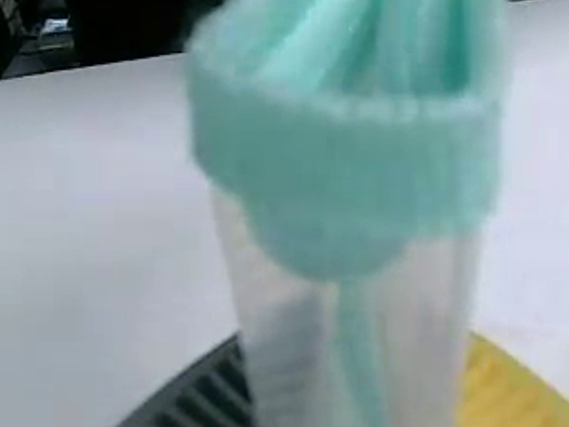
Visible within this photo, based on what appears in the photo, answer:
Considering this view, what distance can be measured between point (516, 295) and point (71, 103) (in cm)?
25.1

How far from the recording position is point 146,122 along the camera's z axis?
43.3 centimetres

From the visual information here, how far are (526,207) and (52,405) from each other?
7.85 inches

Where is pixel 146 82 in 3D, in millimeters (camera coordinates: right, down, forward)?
(-72, -69, 457)

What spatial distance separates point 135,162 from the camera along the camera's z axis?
0.41 m

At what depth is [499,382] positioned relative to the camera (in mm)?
112

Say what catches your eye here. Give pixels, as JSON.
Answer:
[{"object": "pouch", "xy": [349, 139]}]

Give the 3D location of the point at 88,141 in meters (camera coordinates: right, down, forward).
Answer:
(-0.094, -0.035, 0.427)

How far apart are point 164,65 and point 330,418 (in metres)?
0.38

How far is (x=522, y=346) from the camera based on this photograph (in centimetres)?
30.8

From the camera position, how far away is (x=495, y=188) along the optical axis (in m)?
0.35

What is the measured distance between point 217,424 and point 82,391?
23.0 cm

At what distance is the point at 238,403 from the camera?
0.11m

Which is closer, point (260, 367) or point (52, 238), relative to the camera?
point (260, 367)

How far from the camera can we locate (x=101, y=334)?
0.34 metres

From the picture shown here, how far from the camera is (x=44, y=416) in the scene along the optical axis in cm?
31.7

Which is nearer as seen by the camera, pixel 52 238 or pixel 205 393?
pixel 205 393
